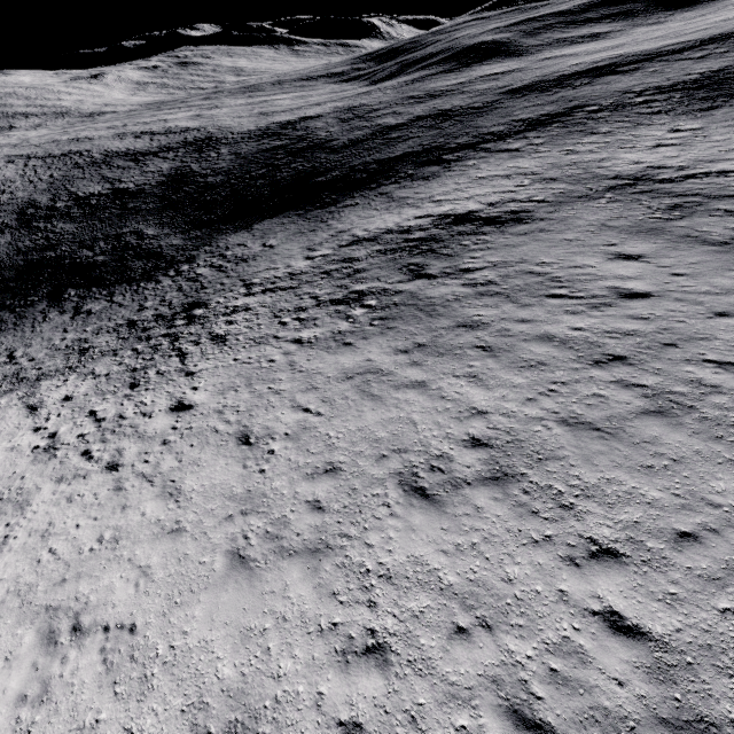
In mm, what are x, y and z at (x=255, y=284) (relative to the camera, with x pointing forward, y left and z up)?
(25922, 7898, 5792)

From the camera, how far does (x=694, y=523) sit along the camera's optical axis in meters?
6.31

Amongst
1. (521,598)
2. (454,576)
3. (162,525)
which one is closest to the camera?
(521,598)

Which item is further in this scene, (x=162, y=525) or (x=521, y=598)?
(x=162, y=525)

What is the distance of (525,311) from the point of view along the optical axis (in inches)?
520

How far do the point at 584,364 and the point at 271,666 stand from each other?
397 inches

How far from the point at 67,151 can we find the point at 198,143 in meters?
30.1

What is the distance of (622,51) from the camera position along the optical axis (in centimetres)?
4666

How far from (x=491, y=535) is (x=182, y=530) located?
7.38 meters

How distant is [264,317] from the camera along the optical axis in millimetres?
20531

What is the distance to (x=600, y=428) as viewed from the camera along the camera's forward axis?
27.5 feet

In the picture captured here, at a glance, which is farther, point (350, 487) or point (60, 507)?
point (60, 507)

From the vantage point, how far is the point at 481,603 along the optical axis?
6.12 meters

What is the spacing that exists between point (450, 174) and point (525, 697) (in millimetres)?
33225

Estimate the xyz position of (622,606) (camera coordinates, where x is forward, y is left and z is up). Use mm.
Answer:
(5629, -3914, -3668)

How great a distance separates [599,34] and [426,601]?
105359mm

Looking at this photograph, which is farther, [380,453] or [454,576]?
[380,453]

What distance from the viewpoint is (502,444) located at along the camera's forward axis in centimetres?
877

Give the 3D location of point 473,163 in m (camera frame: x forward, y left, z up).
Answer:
(31.05, -8.97, 17.22)

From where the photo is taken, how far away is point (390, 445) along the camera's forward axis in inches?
382

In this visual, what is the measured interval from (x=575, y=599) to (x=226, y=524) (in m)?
7.45

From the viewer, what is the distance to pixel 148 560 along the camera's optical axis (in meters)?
8.70

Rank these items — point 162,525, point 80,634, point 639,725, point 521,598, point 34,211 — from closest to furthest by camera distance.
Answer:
point 639,725 → point 521,598 → point 80,634 → point 162,525 → point 34,211
